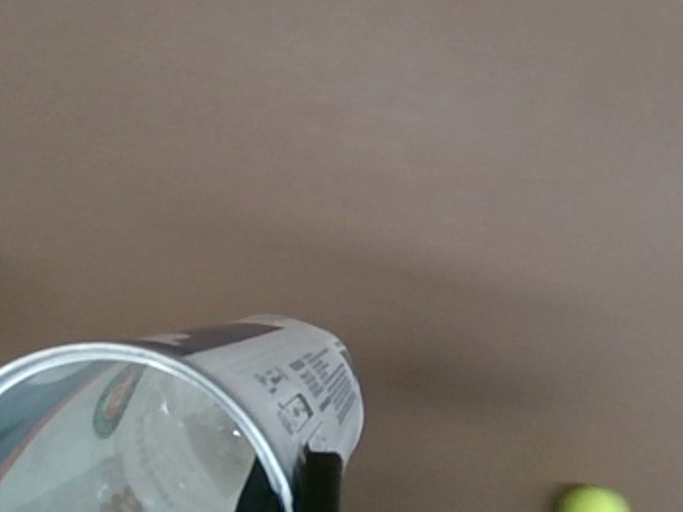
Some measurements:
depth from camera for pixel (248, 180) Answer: 66 centimetres, roughly.
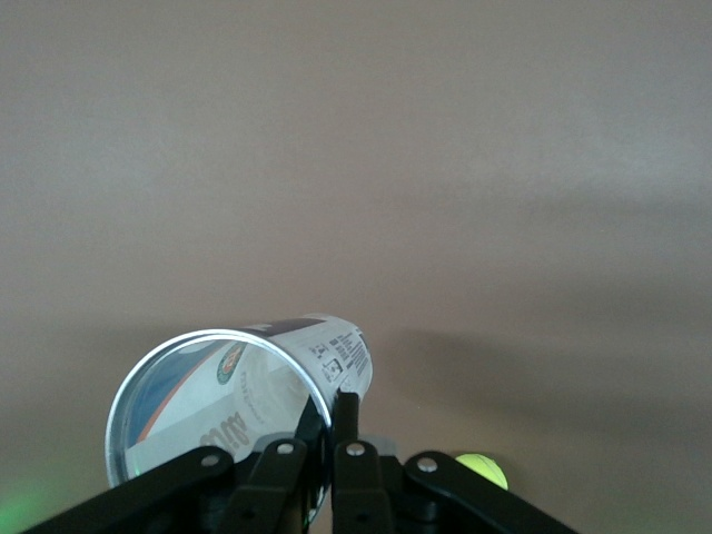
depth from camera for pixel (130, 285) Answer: 50 centimetres, roughly.
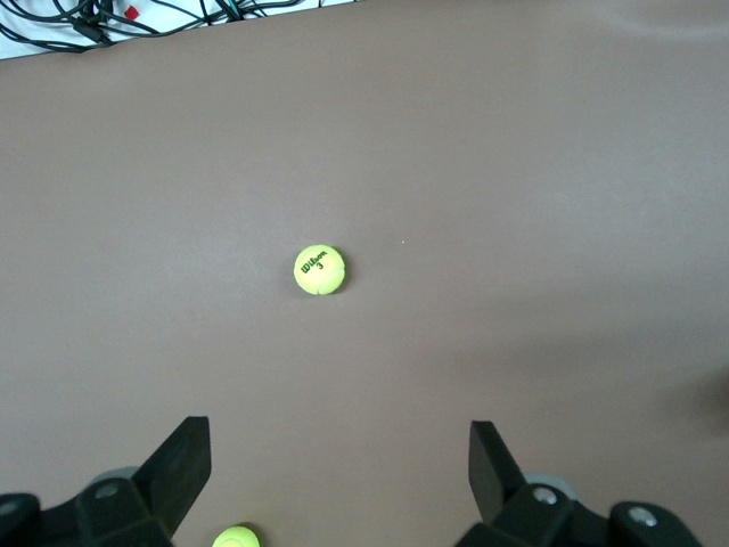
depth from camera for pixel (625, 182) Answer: 62 centimetres, roughly.
